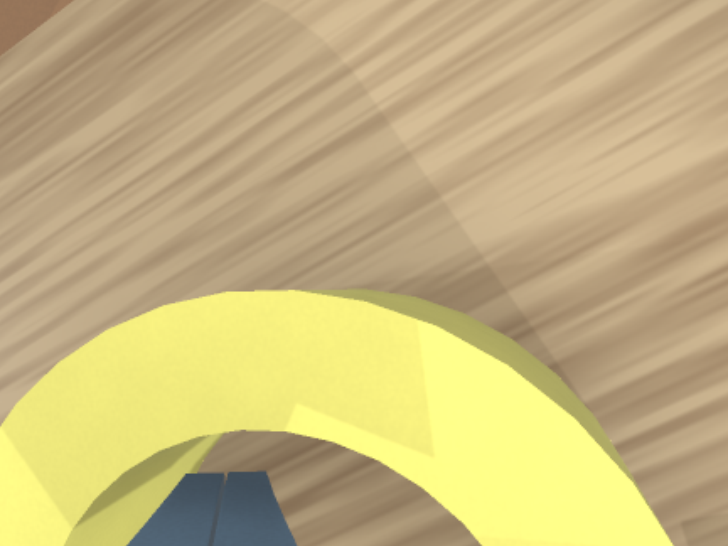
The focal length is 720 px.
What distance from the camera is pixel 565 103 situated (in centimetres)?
13.8

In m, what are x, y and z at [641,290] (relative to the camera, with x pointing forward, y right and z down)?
(0.135, 0.050, 0.003)

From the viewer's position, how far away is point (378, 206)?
14.5 cm

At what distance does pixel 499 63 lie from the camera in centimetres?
14.1

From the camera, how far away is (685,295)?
5.25 inches

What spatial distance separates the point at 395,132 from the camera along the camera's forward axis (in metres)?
0.14

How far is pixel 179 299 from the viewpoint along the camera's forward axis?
6.05 inches

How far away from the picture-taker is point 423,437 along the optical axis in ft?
0.31

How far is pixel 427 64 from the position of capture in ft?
0.47

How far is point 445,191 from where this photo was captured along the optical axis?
0.14m

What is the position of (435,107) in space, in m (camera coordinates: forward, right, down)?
(0.143, 0.014, -0.032)
